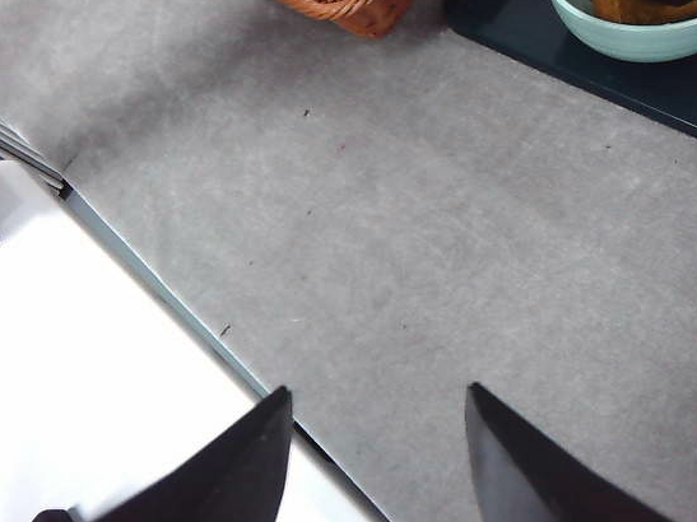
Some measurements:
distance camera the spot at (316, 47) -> 420 millimeters
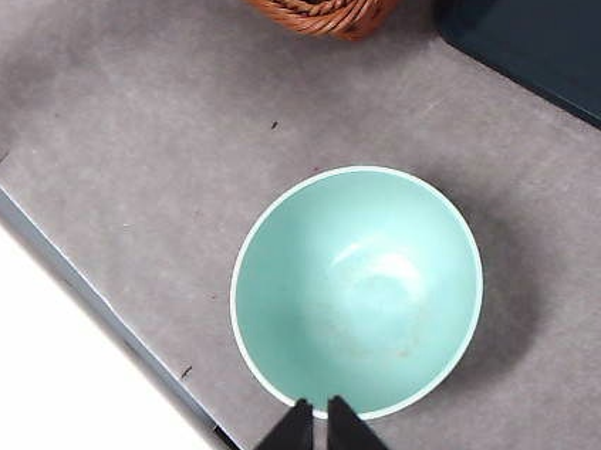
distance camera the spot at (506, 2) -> 370 millimeters
